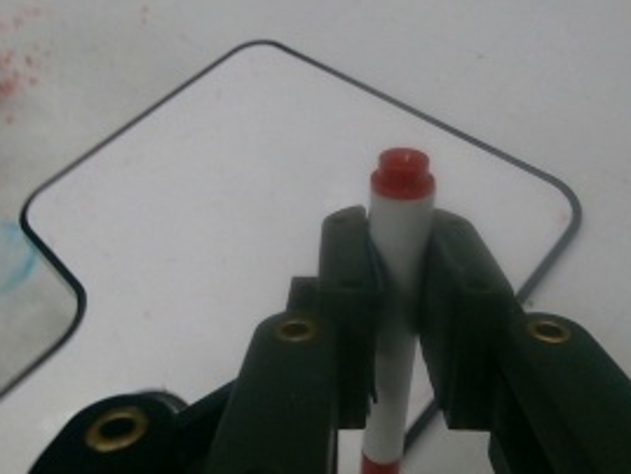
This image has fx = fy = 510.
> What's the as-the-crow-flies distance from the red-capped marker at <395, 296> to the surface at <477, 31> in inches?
8.9 in
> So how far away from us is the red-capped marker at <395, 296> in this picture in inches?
3.7 in
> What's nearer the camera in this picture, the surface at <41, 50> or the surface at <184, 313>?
the surface at <184, 313>
